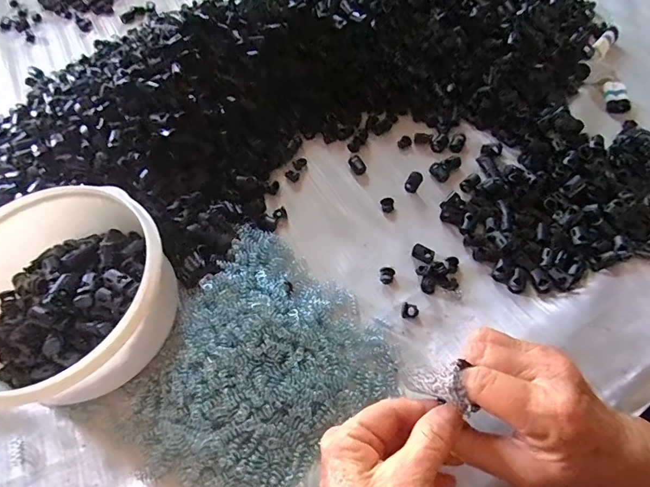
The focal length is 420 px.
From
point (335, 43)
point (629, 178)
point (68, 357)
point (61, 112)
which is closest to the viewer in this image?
point (68, 357)

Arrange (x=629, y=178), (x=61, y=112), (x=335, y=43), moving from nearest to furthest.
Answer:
(x=629, y=178), (x=61, y=112), (x=335, y=43)

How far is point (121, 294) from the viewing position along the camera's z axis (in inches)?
11.82

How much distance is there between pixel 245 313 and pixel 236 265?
0.049 meters

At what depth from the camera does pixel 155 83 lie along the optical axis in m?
0.397

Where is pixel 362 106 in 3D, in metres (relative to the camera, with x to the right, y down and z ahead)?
(0.042, -0.154, 0.472)

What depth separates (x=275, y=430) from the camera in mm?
298

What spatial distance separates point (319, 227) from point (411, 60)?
220mm

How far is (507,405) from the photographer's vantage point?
8.57 inches

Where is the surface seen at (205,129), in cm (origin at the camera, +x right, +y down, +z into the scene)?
(-11.6, -11.0, 41.0)

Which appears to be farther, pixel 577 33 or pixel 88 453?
pixel 577 33

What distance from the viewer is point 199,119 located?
1.339 ft

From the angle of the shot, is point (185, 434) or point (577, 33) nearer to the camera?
point (185, 434)

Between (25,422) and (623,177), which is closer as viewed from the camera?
(25,422)

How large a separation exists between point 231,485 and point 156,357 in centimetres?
11.7

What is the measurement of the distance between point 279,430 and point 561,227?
11.26 inches

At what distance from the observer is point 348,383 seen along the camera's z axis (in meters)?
0.317

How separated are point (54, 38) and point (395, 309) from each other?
62.1 centimetres

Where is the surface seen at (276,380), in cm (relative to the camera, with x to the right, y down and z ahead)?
(-3.5, 10.1, 31.1)

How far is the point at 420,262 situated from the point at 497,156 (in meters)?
0.150

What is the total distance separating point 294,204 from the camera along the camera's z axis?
16.59 inches

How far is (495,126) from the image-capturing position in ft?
1.424

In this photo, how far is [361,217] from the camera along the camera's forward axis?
40.5 centimetres
